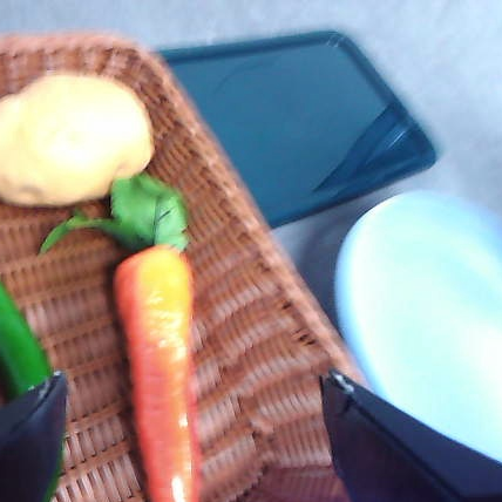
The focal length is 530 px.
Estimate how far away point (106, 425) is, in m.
0.260
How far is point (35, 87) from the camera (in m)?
0.272
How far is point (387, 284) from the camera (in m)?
0.387
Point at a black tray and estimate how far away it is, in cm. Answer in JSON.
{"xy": [293, 116], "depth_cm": 43.7}
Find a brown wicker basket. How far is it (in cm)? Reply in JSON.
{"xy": [257, 317], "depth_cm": 28.2}
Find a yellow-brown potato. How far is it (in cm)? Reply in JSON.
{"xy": [65, 140], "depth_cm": 26.2}
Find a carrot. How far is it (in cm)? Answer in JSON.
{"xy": [157, 387], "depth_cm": 25.4}
